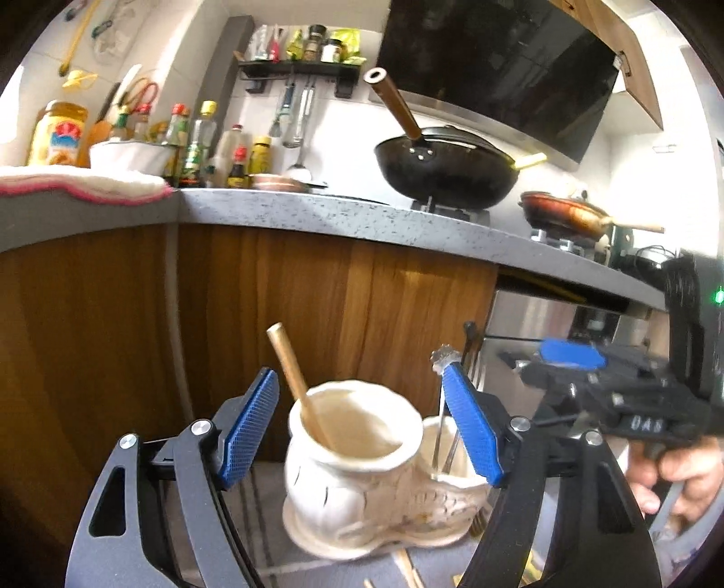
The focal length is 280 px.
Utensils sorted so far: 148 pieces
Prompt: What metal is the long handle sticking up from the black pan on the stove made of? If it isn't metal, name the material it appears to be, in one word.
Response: Wood

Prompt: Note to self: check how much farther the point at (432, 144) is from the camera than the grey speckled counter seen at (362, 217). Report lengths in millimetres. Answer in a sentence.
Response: It's 149 mm farther away.

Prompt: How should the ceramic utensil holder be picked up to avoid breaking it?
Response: Gently, keeping it upright

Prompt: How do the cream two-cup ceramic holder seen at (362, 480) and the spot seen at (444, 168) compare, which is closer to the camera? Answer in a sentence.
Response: That would be the cream two-cup ceramic holder.

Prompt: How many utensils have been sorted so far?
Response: So far, 148 pieces have been sorted.

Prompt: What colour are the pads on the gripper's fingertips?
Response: Blue

